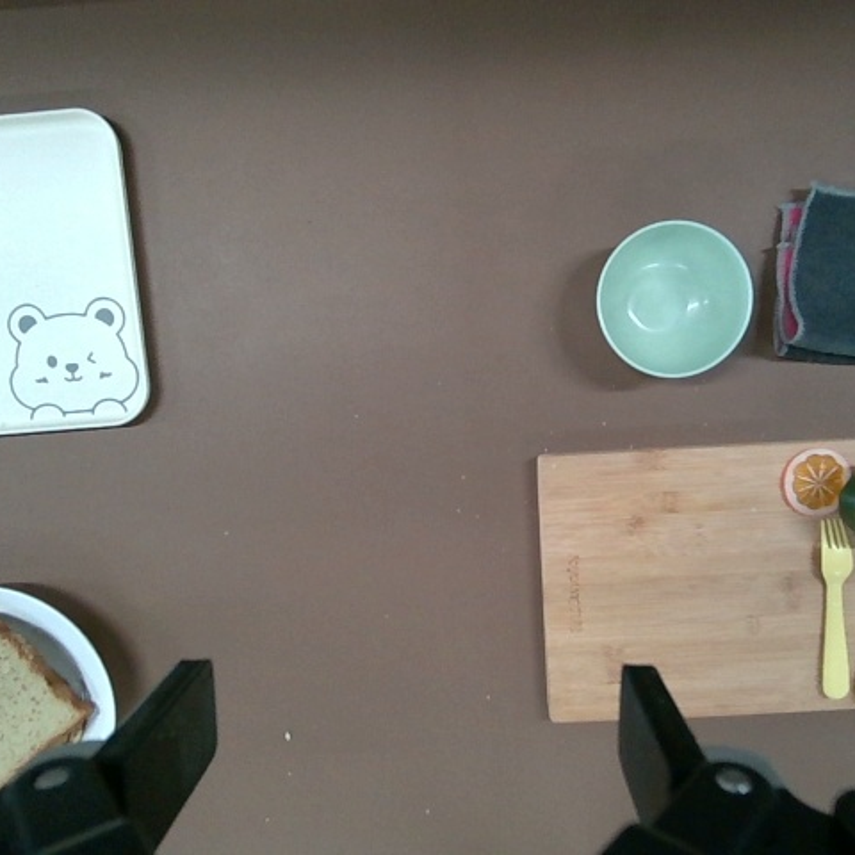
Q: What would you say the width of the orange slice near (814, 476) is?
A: About 4.7 centimeters, judging by the image.
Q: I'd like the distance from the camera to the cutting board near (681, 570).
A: That's 58.9 centimeters.
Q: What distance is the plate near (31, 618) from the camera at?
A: Roughly 59.7 centimeters.
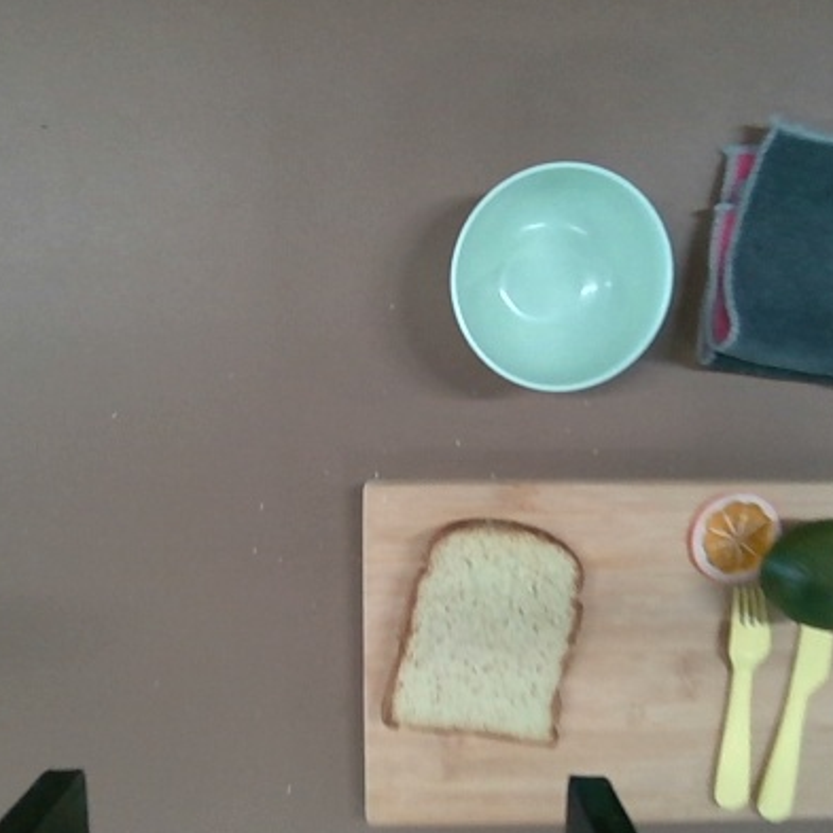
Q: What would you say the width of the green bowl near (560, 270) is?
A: About 11.8 centimeters, judging by the image.
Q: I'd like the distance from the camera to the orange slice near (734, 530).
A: That's 51.0 centimeters.
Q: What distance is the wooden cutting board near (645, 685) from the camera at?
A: Roughly 53.9 centimeters.
